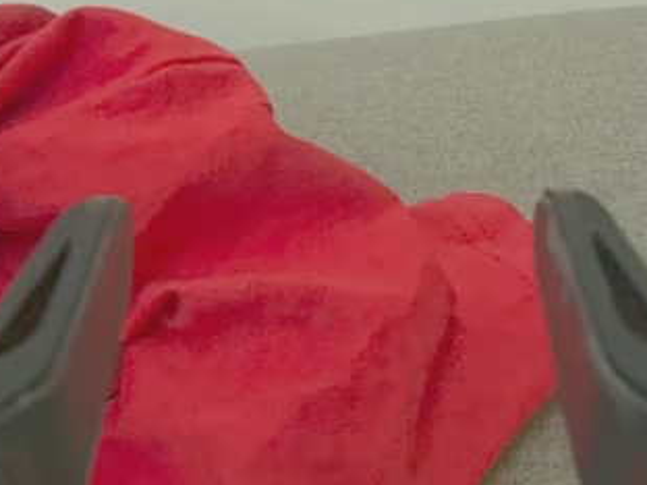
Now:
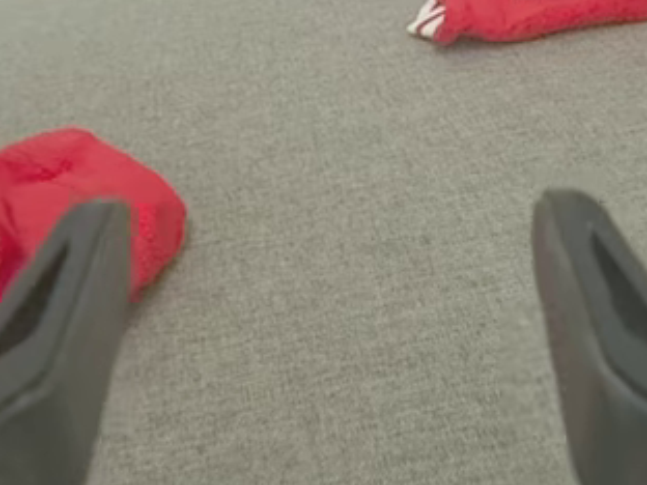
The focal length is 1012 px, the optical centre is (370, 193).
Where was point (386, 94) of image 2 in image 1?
out of view
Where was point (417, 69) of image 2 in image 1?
out of view
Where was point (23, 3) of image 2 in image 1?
[384, 49]
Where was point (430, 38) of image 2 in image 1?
out of view
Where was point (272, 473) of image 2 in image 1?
out of view
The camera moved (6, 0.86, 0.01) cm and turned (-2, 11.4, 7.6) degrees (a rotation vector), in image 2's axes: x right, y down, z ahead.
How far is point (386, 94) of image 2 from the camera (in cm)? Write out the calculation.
In image 1: out of view, so can't triangulate
Estimated depth: about 32.2 cm
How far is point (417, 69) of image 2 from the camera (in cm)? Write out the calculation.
In image 1: out of view, so can't triangulate
Estimated depth: about 33.0 cm
